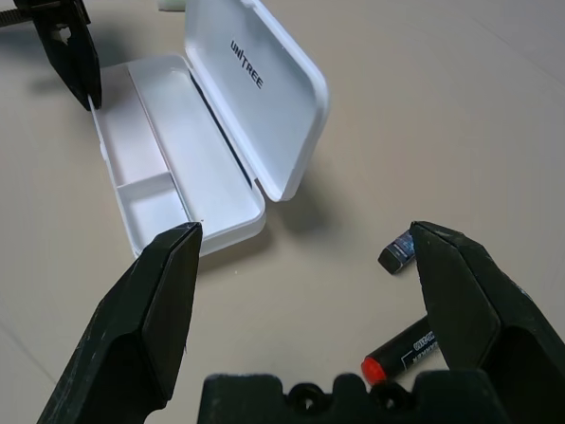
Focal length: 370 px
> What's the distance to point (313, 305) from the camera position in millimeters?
218 millimeters
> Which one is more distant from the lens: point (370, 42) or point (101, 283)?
Point (370, 42)
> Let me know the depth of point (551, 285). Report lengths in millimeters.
242 millimeters
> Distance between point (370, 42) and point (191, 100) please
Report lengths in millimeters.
208 millimeters
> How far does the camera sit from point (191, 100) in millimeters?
305 millimeters
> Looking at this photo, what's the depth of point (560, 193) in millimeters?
292 millimeters
